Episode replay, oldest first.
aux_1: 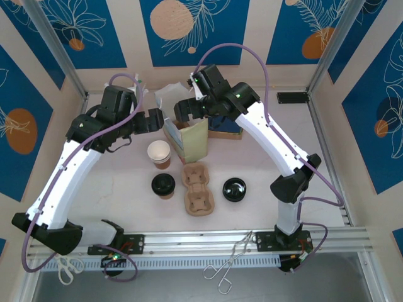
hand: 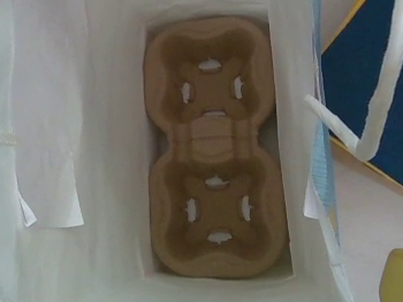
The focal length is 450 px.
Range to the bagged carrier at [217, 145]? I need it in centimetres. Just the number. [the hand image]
37.3
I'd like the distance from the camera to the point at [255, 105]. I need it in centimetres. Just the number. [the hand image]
38.3
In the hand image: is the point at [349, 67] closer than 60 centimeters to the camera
Yes.
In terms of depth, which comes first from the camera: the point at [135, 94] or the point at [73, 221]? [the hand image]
point at [73, 221]
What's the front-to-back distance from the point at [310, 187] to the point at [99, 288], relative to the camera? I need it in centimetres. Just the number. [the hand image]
8.9
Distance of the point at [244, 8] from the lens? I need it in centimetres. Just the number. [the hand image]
38.0
